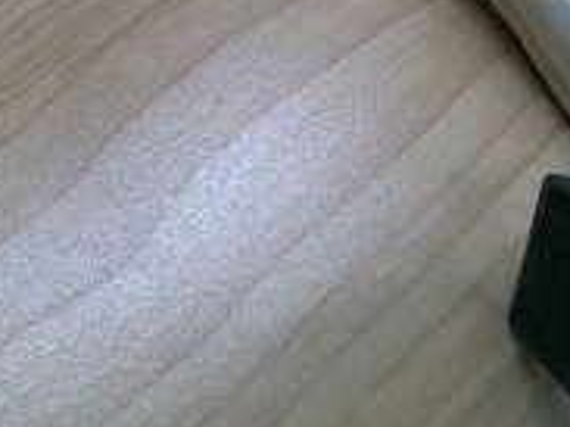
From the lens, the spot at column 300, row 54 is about 12.2 centimeters away.
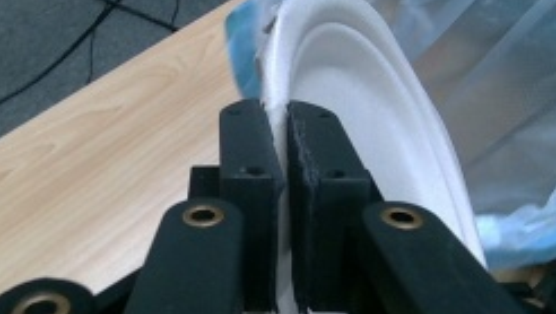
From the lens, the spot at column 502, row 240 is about 25.6 centimeters away.
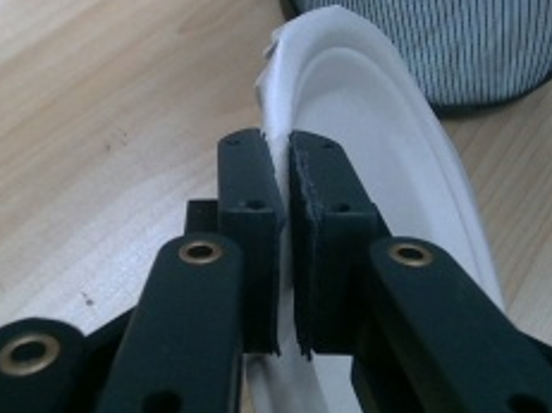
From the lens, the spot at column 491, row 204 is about 30.1 centimeters away.
